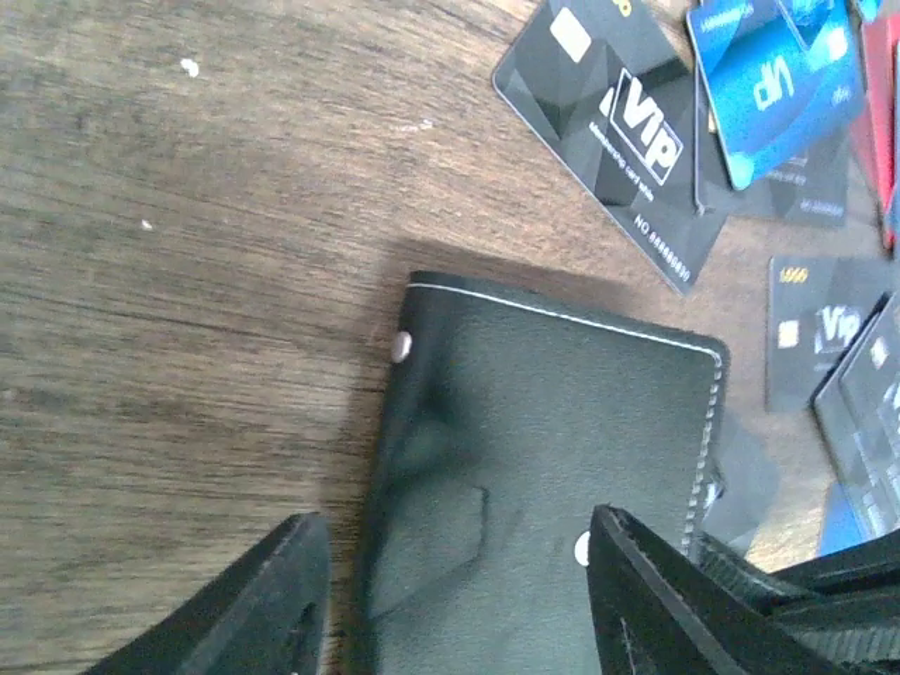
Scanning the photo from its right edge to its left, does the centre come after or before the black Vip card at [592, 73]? After
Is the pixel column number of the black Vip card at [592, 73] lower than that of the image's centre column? No
